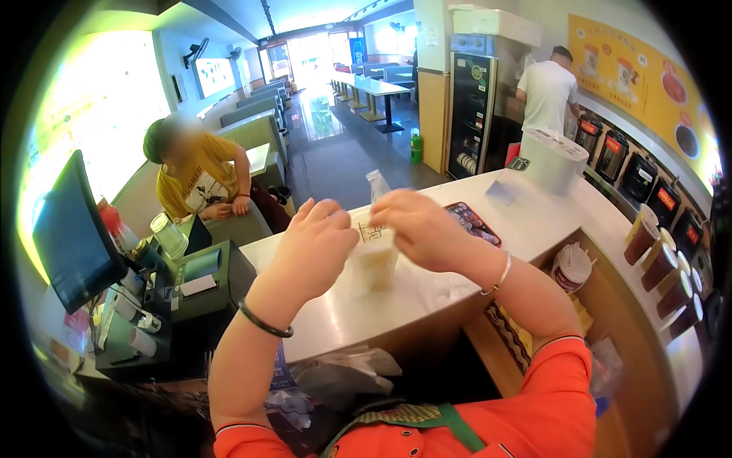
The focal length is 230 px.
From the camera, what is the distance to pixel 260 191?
1283 millimetres

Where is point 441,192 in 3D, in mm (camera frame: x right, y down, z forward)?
(185, -121, 611)

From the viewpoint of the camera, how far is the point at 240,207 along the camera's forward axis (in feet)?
3.299

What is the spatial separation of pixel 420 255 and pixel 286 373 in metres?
0.305

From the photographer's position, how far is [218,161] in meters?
0.926

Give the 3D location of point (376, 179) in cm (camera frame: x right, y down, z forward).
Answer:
(0.5, -8.3, 32.9)

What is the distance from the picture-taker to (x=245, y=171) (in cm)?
101.2

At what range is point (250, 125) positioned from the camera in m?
2.194

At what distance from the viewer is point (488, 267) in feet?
0.776

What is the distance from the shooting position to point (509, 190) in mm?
595

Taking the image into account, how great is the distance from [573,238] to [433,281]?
1.741 feet

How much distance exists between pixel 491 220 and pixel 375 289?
0.335 meters

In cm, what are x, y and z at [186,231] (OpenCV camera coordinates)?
(-46.2, -1.4, 44.4)

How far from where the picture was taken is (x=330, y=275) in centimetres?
23.1

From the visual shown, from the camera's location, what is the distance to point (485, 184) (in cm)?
63.1
